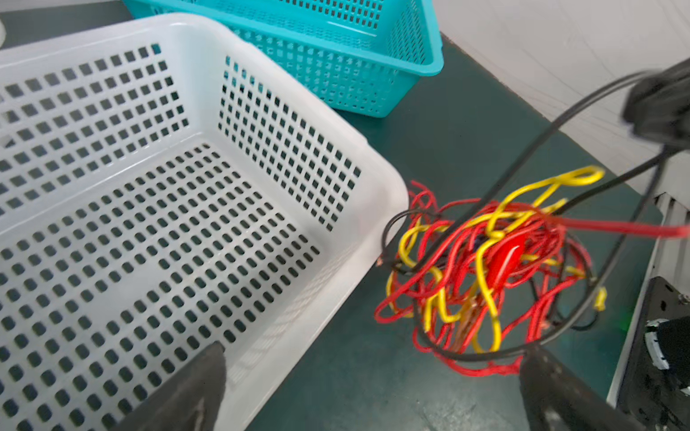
Query: What distance separates point column 349, row 204 from the camera?
Result: 261 millimetres.
Query: Compute the depth of point column 223, row 387 in camera coordinates.
Result: 102 millimetres.
Query: Which one is more distant from the lens: point column 83, row 169 or point column 412, row 122?
Result: Point column 412, row 122.
Query: I want to know how far point column 366, row 183 is from the camera.
Result: 238 millimetres.
